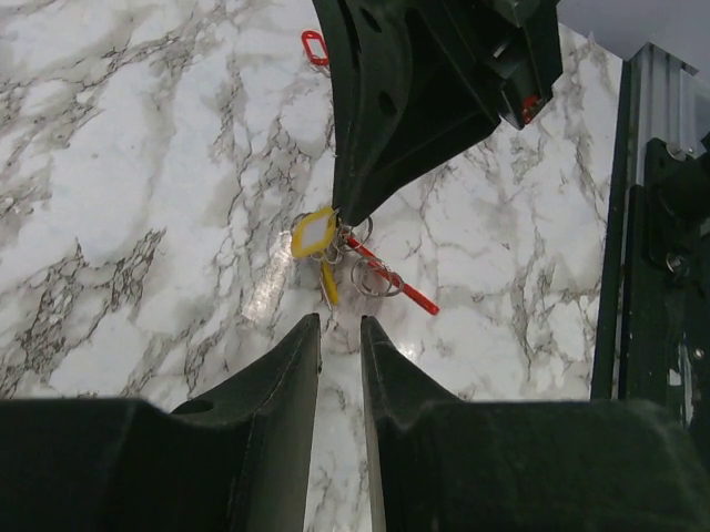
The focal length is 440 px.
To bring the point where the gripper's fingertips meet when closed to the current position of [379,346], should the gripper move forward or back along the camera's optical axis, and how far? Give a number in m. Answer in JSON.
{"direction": "back", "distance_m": 0.038}

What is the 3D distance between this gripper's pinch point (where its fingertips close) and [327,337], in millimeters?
182

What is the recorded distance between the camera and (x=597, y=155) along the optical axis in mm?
515

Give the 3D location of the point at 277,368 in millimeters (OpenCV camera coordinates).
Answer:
(-18, 21, 96)

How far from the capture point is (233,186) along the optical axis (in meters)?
0.356

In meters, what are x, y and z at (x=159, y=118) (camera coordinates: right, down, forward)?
(-0.167, -0.129, 0.362)

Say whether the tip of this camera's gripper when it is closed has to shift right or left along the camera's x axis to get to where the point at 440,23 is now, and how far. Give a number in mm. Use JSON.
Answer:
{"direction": "right", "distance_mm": 27}

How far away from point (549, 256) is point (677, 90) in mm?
424

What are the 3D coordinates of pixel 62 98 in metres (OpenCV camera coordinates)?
(-0.236, -0.139, 0.343)

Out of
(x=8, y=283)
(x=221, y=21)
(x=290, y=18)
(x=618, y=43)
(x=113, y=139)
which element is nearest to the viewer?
(x=8, y=283)

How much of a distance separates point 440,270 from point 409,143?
0.222 metres

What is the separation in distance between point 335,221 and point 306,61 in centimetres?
30.2

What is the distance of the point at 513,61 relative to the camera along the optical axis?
0.434 feet

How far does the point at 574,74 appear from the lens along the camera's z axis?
0.572 meters

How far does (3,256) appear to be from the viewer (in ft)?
0.935

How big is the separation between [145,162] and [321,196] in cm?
14.2

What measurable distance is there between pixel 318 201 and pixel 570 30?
0.504 meters

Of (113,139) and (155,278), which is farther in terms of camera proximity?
(113,139)

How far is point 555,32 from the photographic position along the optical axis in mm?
126

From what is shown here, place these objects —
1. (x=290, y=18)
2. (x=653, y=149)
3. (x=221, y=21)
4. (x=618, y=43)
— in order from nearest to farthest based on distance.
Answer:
(x=221, y=21) < (x=290, y=18) < (x=653, y=149) < (x=618, y=43)

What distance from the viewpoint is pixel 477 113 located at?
16.4cm

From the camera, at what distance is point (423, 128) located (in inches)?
6.69

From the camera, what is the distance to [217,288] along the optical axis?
0.318 m

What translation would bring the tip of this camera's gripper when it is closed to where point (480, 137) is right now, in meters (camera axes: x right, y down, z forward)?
(0.058, -0.075, 0.034)

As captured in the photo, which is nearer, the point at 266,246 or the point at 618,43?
the point at 266,246

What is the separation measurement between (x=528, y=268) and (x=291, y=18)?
35.7cm

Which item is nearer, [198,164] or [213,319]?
[213,319]
